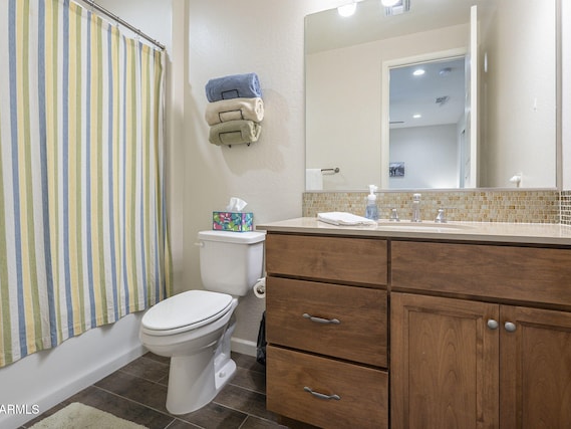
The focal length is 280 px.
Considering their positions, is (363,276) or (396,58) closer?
(363,276)

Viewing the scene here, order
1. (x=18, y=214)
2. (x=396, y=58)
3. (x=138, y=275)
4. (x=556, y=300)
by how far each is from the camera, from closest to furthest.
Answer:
1. (x=556, y=300)
2. (x=18, y=214)
3. (x=396, y=58)
4. (x=138, y=275)

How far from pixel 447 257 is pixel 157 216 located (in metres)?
1.64

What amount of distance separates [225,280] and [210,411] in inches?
23.6

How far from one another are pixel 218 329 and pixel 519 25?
1.90 metres

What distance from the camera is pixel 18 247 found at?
1.20 meters

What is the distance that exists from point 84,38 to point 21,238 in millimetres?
1010

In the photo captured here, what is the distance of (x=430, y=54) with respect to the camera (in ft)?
4.45

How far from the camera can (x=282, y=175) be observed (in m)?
1.67

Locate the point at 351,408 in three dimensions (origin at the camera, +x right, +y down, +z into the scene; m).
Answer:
(0.24, 0.70, 1.03)

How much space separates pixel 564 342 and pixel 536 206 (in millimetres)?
635

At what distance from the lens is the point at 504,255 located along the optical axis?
83 cm

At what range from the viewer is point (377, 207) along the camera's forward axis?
1.45 metres

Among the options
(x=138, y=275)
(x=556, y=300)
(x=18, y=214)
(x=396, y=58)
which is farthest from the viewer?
(x=138, y=275)

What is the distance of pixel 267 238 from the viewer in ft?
3.79

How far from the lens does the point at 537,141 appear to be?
1196mm

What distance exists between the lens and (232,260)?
155cm

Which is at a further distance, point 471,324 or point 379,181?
point 379,181

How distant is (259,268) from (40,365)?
3.51 feet

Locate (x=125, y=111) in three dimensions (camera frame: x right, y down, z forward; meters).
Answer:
(-0.92, -0.60, 1.65)

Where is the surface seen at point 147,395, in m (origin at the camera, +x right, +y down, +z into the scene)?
(-0.69, 0.90, 1.42)

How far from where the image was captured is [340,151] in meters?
1.55

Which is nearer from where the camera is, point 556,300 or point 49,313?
point 556,300
